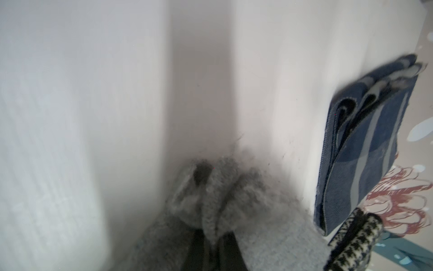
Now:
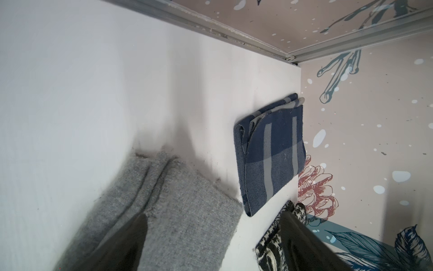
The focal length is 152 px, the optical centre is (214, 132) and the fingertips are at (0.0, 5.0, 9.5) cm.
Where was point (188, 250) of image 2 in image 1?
out of view
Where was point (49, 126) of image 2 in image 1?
out of view
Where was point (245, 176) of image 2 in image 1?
[328, 179]
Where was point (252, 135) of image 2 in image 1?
[361, 118]
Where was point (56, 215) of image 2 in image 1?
out of view
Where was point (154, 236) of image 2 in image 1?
out of view
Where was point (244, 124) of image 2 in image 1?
[359, 97]
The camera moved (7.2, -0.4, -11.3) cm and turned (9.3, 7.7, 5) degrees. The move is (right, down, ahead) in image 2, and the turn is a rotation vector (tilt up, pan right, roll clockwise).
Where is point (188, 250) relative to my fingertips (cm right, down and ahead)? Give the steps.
Match in image 1: out of view, so can't triangulate
Depth by eye ≈ 20.8 cm
Right of the camera ≈ -3.5 cm
Down from the camera ≈ 15.1 cm
From the fingertips = (right, down, depth) - fingertips = (-3.5, 15.1, 20.8) - (0.0, 5.0, 9.5) = (-3.5, 10.1, 11.3) cm
Would closing now pinch that exact spot? no
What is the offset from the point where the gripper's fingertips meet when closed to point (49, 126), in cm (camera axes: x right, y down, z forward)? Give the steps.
Match in image 1: out of view, so can't triangulate
Depth by eye ≈ 14.8 cm
Right of the camera = (x - centre x) * depth / focal length = (49 - 214) * 14.8 / 152 = -16.1 cm
Down from the camera = (y - centre y) * depth / focal length = (126 - 132) * 14.8 / 152 = -0.6 cm
From the fingertips = (right, down, depth) - fingertips = (-16.1, -0.6, 14.8) - (0.0, 5.0, 9.5) = (-16.1, -5.6, 5.3) cm
Would closing now pinch that exact spot? no
